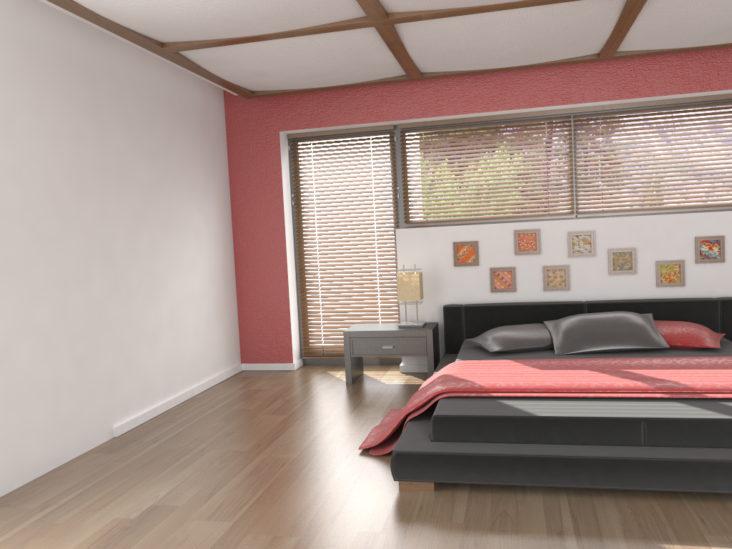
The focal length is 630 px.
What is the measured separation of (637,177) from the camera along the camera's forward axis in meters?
5.07

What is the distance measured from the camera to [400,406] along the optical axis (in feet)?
14.0

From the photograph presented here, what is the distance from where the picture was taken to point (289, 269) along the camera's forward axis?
5623 millimetres

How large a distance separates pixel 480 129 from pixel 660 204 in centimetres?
157

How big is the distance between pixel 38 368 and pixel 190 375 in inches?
63.3

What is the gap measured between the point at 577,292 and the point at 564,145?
124 centimetres

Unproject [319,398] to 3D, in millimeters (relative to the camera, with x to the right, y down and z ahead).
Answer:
(-334, 898, 4589)

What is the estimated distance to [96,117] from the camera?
3.85m

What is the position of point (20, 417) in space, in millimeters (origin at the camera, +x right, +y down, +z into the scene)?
(-1732, 718, 3176)

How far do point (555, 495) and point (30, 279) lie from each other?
2.77 m

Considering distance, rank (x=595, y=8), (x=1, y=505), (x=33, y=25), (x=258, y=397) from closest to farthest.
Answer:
(x=1, y=505) < (x=33, y=25) < (x=595, y=8) < (x=258, y=397)

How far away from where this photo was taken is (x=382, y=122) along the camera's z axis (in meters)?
5.34

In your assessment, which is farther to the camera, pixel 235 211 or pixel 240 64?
pixel 235 211

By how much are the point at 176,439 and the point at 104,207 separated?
1482 millimetres

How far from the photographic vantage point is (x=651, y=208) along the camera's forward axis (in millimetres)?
5056

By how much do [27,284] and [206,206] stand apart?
209 centimetres

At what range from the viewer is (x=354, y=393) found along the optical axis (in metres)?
4.68

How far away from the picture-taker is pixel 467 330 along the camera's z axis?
4988mm

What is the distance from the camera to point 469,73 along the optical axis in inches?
192

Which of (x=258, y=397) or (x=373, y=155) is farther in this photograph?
(x=373, y=155)

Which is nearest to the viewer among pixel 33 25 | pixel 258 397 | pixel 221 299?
pixel 33 25

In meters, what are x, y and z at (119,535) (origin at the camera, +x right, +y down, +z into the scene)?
(-1.00, 1.06, 2.57)

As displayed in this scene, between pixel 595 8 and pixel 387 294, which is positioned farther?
pixel 387 294
